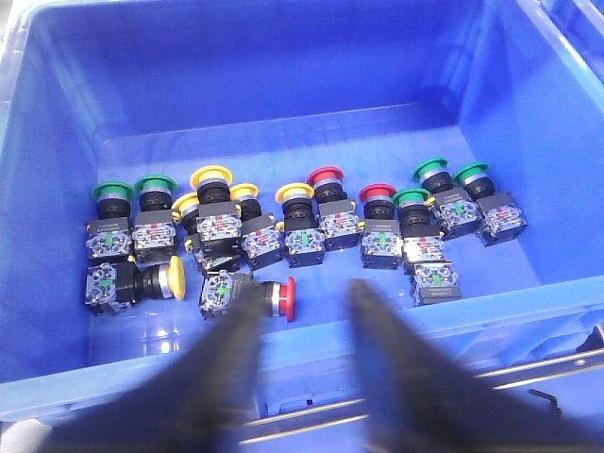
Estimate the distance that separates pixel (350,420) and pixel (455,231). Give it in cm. 19.5 cm
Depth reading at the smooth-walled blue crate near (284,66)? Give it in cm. 46.9 cm
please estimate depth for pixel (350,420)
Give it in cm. 35.6 cm
